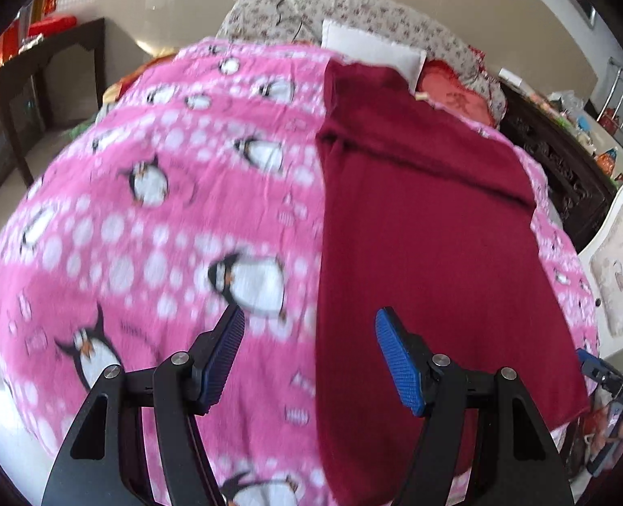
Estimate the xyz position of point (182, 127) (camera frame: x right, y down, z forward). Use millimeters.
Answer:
(-127, -124, 201)

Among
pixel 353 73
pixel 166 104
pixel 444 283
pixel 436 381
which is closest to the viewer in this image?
pixel 436 381

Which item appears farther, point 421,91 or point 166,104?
point 421,91

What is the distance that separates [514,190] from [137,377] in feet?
1.483

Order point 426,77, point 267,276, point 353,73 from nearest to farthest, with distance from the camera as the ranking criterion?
point 267,276
point 353,73
point 426,77

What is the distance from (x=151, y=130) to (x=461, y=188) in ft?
1.225

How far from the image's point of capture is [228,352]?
0.089 meters

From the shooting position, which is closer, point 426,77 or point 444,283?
point 444,283

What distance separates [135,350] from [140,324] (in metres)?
0.016

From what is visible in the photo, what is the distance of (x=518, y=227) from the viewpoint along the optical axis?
0.889ft

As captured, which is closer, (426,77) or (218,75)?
(218,75)

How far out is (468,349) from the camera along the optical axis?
0.160 meters

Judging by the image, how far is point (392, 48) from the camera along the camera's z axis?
2.153 ft

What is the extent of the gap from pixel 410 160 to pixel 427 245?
0.421ft

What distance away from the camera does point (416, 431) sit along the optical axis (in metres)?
0.118

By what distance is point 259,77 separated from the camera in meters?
0.287

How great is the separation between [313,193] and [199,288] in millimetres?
129

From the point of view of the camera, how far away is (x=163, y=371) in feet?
0.209

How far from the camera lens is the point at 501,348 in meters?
0.164

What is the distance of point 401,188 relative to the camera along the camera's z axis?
0.248 metres

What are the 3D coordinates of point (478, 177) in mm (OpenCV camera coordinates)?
(240, -108, 289)

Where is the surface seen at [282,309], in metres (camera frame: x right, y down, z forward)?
(-0.018, 0.036, 0.154)

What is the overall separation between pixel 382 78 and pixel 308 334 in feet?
1.187
